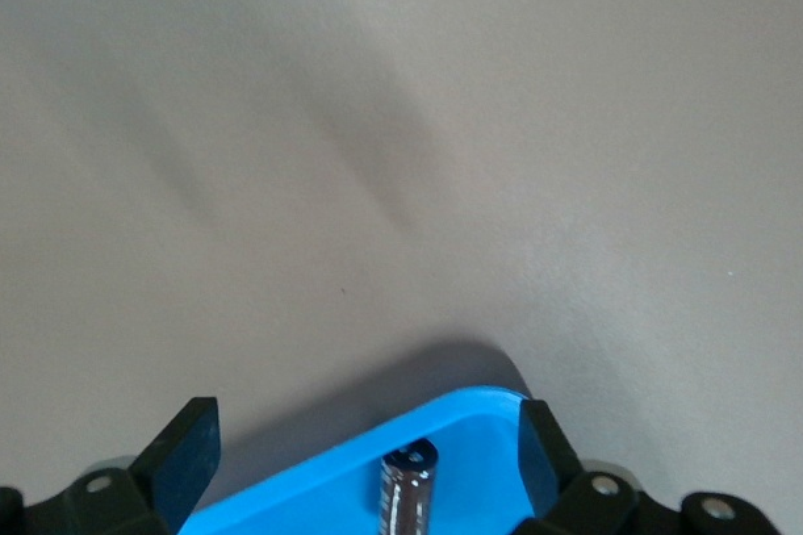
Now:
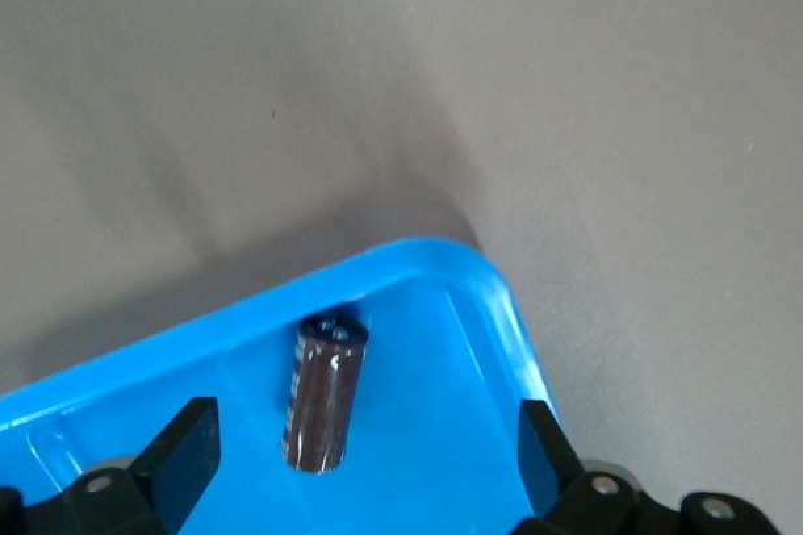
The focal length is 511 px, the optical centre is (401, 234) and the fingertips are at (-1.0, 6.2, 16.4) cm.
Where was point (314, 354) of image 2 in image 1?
[398, 478]
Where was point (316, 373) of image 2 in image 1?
[401, 492]
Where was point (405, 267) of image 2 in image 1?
[462, 410]
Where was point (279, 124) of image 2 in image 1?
[349, 296]
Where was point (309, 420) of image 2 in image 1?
[399, 527]
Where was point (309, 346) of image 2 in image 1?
[394, 472]
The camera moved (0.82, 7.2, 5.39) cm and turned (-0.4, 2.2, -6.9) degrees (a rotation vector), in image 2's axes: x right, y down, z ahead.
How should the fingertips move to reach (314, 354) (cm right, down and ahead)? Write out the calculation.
Match in image 1: (398, 478)
Lens distortion: small
Without the rotation = (398, 478) rotated by (0.4, -2.2, 6.9) degrees = (349, 471)
Parallax in y = 471 - 354 = 117 px
Pixels from centre = 471 - 234 = 237 px
Depth = (focal length × move down - pixels from centre × move ahead) / parallax = (511 × 7.2 - 237 × 5.39) / 117 = (3679.2 - 1277.43) / 117 = 2401.77 / 117 = 20.5 cm
Right of the camera = (x - centre x) × depth / focal length = (314 - 401) × 20.5 / 511 = -3.5 cm
Down from the camera = (y - centre y) × depth / focal length = (354 - 234) × 20.5 / 511 = 4.8 cm
From the fingertips = (right, down, depth) - fingertips = (-3.5, 4.8, 20.5) - (-1.0, 6.2, 16.4) = (-2.5, -1.4, 4.1) cm
If I closed now, would that point be between the fingertips? no
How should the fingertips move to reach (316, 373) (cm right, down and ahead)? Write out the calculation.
Match in image 1: (401, 492)
Lens distortion: small
Without the rotation = (401, 492) rotated by (0.4, -2.2, 6.9) degrees = (351, 485)
Parallax in y = 485 - 373 = 112 px
Pixels from centre = 485 - 234 = 251 px
Depth = (focal length × move down - pixels from centre × move ahead) / parallax = (511 × 7.2 - 251 × 5.39) / 112 = (3679.2 - 1352.89) / 112 = 2326.31 / 112 = 20.8 cm
Right of the camera = (x - centre x) × depth / focal length = (316 - 401) × 20.8 / 511 = -3.5 cm
Down from the camera = (y - centre y) × depth / focal length = (373 - 234) × 20.8 / 511 = 5.7 cm
From the fingertips = (right, down, depth) - fingertips = (-3.5, 5.7, 20.8) - (-1.0, 6.2, 16.4) = (-2.5, -0.5, 4.4) cm
If I closed now, would that point be between the fingertips? no
